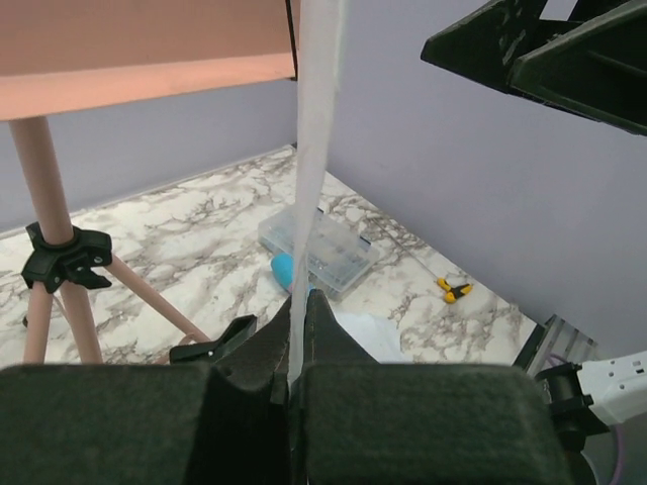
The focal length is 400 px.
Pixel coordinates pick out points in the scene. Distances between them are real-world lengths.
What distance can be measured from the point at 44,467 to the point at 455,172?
855mm

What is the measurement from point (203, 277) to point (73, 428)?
0.662 meters

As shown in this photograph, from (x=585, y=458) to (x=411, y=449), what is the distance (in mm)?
747

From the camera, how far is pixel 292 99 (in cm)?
97.6

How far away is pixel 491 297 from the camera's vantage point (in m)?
0.810

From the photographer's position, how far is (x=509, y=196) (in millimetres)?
762

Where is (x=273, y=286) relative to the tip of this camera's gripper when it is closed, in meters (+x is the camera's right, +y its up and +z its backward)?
(-0.086, -0.049, -0.539)

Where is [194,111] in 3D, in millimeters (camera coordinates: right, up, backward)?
(-262, 269, -782)

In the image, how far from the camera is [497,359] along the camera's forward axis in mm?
693

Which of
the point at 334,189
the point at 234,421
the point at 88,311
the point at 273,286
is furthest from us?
the point at 334,189

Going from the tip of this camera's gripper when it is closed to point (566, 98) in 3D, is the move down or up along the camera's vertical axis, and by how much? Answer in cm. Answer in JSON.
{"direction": "up", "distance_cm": 9.1}

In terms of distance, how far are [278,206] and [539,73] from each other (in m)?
0.702

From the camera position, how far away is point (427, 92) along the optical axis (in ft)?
2.603

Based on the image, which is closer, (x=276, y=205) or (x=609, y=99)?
(x=609, y=99)

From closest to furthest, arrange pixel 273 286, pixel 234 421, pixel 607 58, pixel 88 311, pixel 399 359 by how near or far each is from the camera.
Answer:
pixel 234 421 → pixel 607 58 → pixel 88 311 → pixel 399 359 → pixel 273 286

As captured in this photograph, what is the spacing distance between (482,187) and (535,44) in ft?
1.809

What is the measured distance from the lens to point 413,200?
35.70 inches

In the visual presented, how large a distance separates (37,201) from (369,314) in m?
0.511

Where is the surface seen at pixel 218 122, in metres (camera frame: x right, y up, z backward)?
(-0.231, 0.266, -0.843)

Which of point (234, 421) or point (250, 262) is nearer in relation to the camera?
point (234, 421)

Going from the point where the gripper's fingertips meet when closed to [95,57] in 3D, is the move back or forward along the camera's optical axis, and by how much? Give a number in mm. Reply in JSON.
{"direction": "forward", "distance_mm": 44}

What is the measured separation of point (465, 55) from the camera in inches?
10.28

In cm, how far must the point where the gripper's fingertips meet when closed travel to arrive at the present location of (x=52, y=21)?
16.5

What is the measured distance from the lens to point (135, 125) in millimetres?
707

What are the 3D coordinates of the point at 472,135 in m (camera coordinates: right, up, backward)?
(0.283, 0.217, -0.765)

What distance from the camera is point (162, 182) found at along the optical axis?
814 mm

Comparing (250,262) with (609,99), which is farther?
(250,262)
